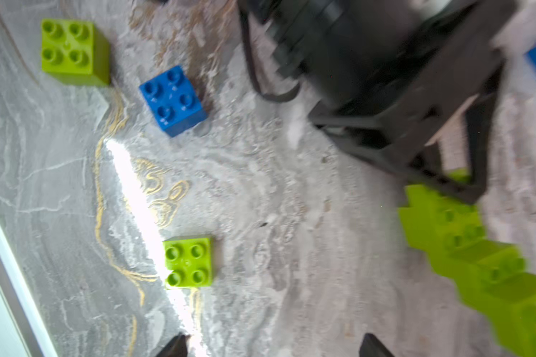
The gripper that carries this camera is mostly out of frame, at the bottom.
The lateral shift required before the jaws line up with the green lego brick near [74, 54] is 13.0 centimetres left.
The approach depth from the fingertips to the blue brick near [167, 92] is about 11.7 centimetres.
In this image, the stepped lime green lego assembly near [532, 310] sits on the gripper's right.
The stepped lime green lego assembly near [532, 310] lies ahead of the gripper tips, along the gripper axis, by 2.7 centimetres.
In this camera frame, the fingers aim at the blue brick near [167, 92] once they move up.
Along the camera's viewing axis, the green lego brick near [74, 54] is 15.8 centimetres out.
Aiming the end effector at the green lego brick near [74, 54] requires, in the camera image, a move up.
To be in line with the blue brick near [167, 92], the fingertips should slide 7.1 centimetres left.
